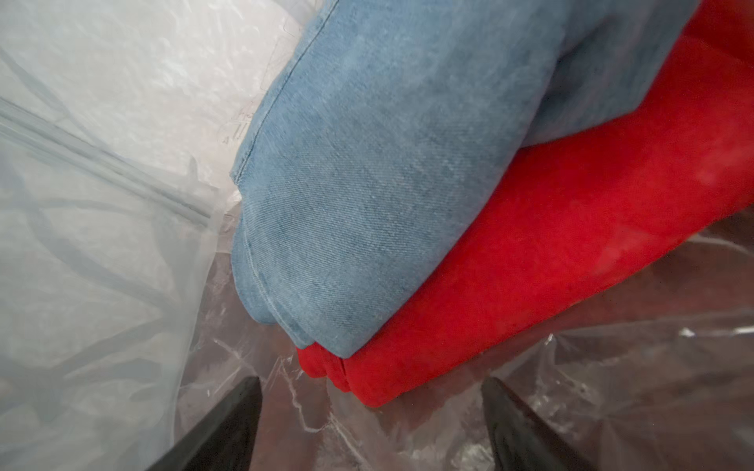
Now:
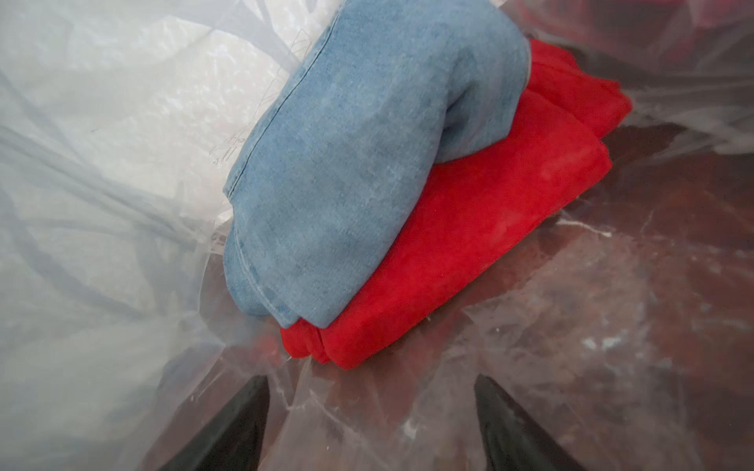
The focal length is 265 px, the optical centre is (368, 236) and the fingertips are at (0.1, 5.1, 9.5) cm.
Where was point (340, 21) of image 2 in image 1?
out of view
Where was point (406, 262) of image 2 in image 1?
[459, 288]
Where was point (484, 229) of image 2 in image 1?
[582, 253]
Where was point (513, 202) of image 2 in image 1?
[638, 216]
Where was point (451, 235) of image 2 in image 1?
[530, 257]
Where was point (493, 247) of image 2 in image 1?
[593, 279]
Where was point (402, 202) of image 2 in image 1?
[462, 212]
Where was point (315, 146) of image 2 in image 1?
[336, 126]
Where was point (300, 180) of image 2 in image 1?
[316, 171]
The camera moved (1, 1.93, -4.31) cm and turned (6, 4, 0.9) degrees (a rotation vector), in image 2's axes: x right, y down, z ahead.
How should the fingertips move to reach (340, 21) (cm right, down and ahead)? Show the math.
In image 1: out of view, so can't triangulate
Estimated depth ≈ 21.6 cm
Right of the camera ≈ -2.3 cm
Down from the camera ≈ -16.4 cm
Offset = (right, down, depth) - fingertips = (-2.3, -16.4, 21.6) - (0.1, 5.1, 9.5) = (-2.4, -21.5, 12.1) cm
Would closing now pinch that exact spot? no
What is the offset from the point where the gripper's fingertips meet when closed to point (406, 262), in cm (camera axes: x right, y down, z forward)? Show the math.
In image 1: (459, 288)
Lens distortion: small
Corrected for the turn = (459, 288) rotated by (-6, -4, -0.9) degrees = (442, 315)
Disparity in y = 315 - 262 = 53 px
Pixels from centre = 315 - 236 = 79 px
Depth = (focal length * move down - pixels from centre * move ahead) / disparity = (265 * 1.93 - 79 * (-4.31)) / 53 = (511.45 - (-340.49)) / 53 = 851.94 / 53 = 16.1 cm
Right of the camera = (x - centre x) * depth / focal length = (406 - 368) * 16.1 / 265 = 2.3 cm
Down from the camera = (y - centre y) * depth / focal length = (262 - 236) * 16.1 / 265 = 1.6 cm
Offset = (right, down, depth) - fingertips = (2.3, 1.6, 16.1) - (0.1, 5.1, 9.5) = (2.2, -3.5, 6.6) cm
Would closing now pinch that exact spot? no
